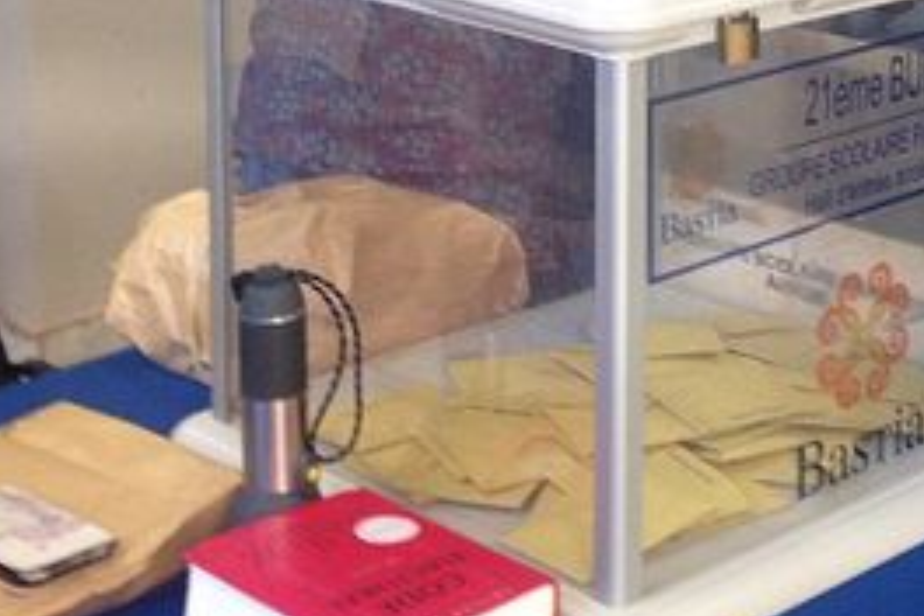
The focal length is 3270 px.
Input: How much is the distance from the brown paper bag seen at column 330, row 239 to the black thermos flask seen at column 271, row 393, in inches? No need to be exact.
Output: 9 inches
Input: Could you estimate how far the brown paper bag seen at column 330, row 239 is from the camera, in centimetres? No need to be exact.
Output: 233 centimetres
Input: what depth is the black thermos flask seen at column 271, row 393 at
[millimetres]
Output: 2125 millimetres
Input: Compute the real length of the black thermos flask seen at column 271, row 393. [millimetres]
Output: 161 millimetres
